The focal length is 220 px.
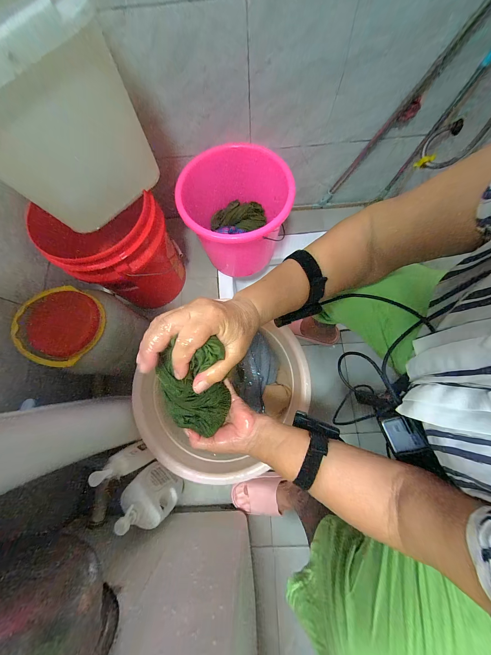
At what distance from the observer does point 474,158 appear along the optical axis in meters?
0.203

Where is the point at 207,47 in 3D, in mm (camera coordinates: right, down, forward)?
(-81, -607, 483)

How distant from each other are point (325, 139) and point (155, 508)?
1137 mm

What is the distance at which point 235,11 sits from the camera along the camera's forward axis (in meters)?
0.433

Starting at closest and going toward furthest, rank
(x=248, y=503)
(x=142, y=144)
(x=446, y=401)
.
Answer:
1. (x=446, y=401)
2. (x=142, y=144)
3. (x=248, y=503)

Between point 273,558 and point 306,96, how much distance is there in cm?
130.5

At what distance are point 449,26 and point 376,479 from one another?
3.041 ft

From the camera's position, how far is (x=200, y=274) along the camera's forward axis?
0.907m

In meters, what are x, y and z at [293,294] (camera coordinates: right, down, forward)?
(0.061, -0.042, 0.285)

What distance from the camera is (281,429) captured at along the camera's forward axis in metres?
0.341

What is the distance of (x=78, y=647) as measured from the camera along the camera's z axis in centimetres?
28.1

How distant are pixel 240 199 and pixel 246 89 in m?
0.279

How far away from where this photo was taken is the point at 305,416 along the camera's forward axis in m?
0.380

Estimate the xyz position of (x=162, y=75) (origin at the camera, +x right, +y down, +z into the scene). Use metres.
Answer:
(-0.193, -0.587, 0.520)

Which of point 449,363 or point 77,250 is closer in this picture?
point 449,363

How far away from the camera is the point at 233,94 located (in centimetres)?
57.5

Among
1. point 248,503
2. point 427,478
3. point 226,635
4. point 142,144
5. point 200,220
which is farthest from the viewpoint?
point 200,220

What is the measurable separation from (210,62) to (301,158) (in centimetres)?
35.7

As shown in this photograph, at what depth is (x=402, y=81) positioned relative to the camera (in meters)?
0.586

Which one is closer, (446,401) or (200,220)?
(446,401)

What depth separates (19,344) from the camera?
485mm

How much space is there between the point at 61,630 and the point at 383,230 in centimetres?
63.1

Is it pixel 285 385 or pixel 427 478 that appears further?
pixel 285 385
